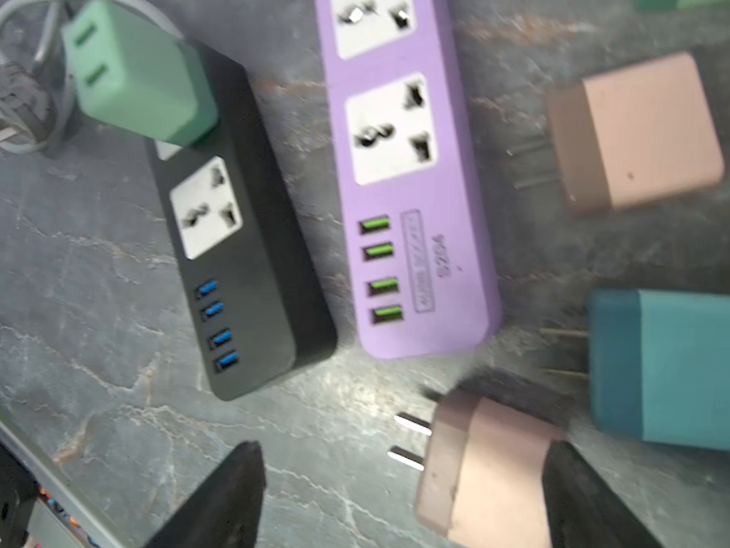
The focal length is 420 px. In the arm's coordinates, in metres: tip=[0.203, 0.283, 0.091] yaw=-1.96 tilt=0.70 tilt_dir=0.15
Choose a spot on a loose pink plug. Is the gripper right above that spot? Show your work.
Loose pink plug: at (490, 500)
Going straight down, the gripper lands at: (466, 394)
Gap right in the image ~ 0.010 m
Gap up in the image ~ -0.029 m
Image right, in the arm's axes = (cos(yaw), sin(yaw)) = (cos(-1.96), sin(-1.96)) = (-0.379, -0.925)
Image up, in the arm's axes = (-sin(yaw), cos(yaw)) = (0.925, -0.379)
Move = gap right * image right + gap up * image up = 0.010 * (-0.379, -0.925) + (-0.029) * (0.925, -0.379) = (-0.031, 0.002) m
Goal = tip + move = (0.203, 0.283) + (-0.031, 0.002) = (0.172, 0.285) m
Length of the move = sqrt((-0.031)**2 + 0.002**2) = 0.031 m
Lined up (within 0.02 m)? 0.031 >= 0.02, so no
